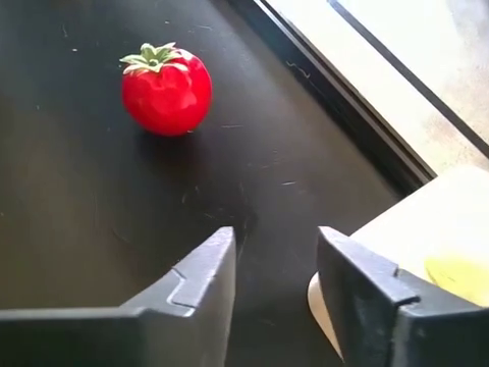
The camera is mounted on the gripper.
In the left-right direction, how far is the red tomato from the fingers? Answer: Left 7.1 centimetres.
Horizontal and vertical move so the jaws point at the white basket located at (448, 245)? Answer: Right 14.6 centimetres / down 8.0 centimetres.
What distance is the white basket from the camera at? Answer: 26.1 centimetres.
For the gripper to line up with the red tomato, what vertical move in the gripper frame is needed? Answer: Up 3.7 centimetres.
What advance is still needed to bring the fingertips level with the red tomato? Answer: 14.9 centimetres.
